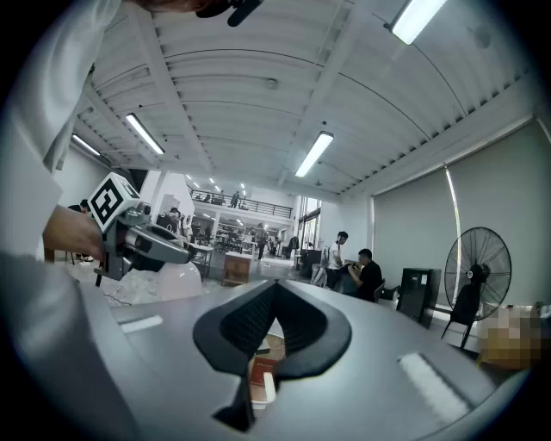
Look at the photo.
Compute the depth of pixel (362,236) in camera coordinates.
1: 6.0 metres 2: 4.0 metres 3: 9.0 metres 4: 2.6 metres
4: 2.6 metres
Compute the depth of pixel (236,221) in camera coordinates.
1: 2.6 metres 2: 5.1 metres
2: 5.1 metres
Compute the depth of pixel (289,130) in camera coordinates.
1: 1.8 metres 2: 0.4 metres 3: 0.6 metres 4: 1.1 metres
1: 1.8 metres
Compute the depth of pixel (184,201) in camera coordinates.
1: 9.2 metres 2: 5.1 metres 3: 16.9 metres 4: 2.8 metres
2: 5.1 metres
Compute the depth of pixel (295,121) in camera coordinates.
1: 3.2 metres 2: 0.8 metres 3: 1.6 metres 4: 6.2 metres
3: 1.6 metres
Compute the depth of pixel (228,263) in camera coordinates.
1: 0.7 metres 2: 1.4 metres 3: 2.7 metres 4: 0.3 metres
3: 2.7 metres
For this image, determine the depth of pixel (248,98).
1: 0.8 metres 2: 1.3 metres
2: 1.3 metres
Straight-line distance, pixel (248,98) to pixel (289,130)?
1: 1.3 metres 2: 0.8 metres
2: 0.8 metres
